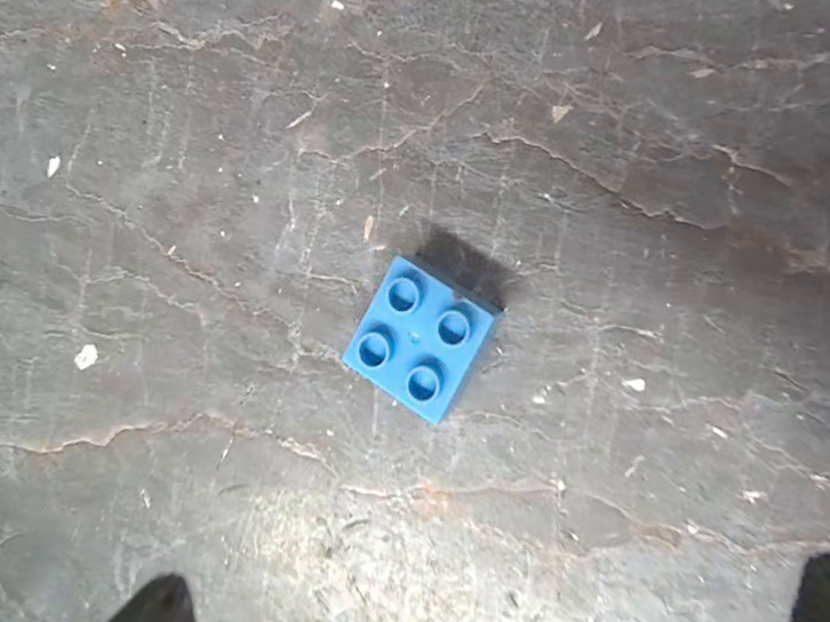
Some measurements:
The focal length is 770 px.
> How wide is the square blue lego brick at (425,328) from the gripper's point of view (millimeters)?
32 mm
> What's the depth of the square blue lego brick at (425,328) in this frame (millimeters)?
211 mm
